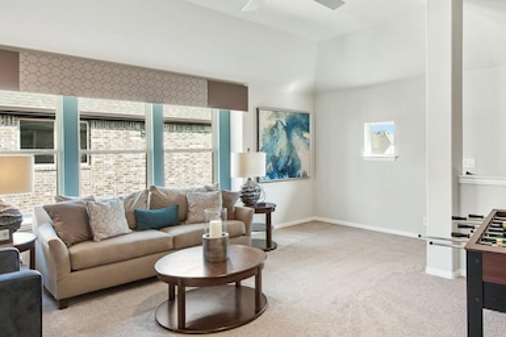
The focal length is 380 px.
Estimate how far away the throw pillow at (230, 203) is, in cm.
477.0
